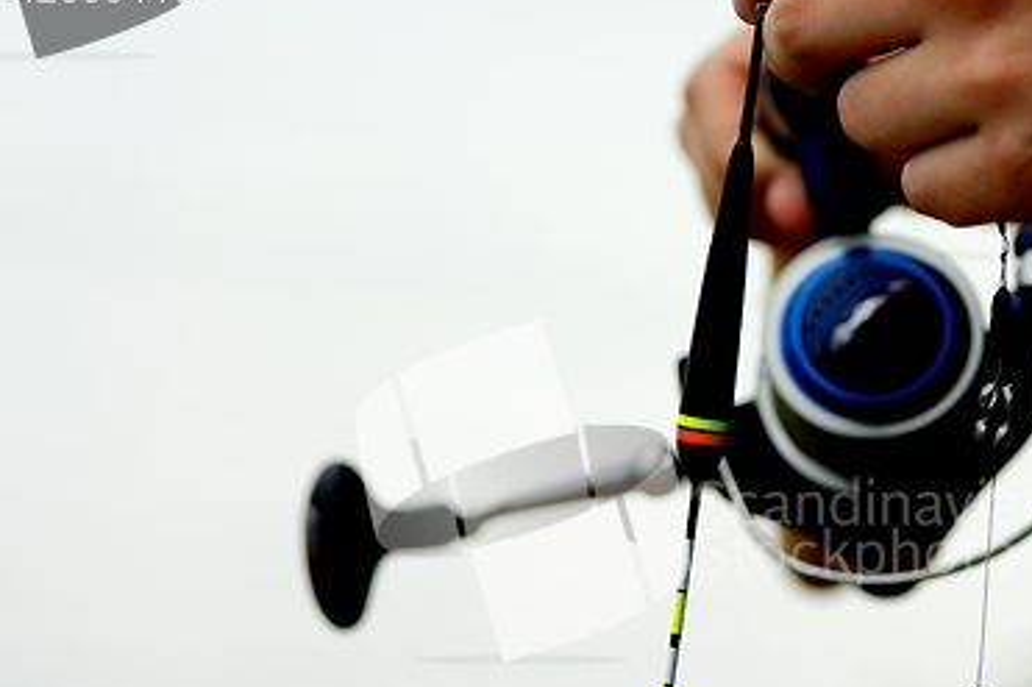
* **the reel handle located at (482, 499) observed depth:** 33.2 centimetres.
